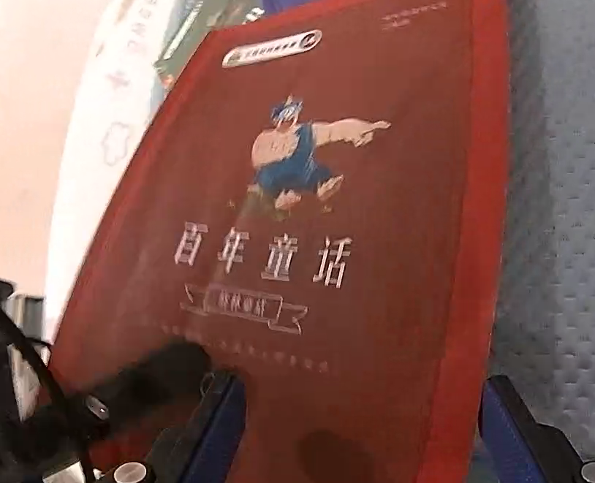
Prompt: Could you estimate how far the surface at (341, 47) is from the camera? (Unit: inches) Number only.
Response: 6.3

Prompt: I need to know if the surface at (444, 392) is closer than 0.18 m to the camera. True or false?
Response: True

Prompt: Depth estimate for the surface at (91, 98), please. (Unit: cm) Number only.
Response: 61.7

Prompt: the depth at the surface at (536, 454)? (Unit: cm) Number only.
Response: 7.0

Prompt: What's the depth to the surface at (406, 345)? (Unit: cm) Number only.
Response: 11.4

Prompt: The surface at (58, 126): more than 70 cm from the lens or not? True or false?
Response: True

